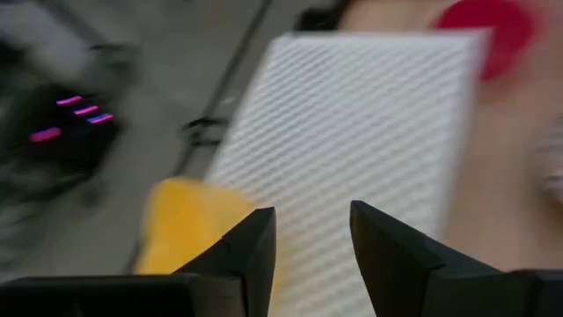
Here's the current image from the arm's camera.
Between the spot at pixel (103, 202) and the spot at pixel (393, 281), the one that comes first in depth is the spot at pixel (393, 281).
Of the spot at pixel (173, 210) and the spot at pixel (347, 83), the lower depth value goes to the spot at pixel (173, 210).
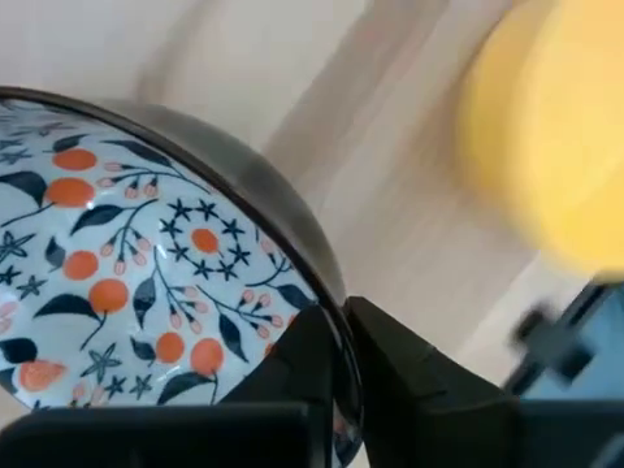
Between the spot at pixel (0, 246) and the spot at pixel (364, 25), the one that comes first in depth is the spot at pixel (0, 246).
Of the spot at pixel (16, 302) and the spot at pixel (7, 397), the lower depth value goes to the spot at pixel (16, 302).
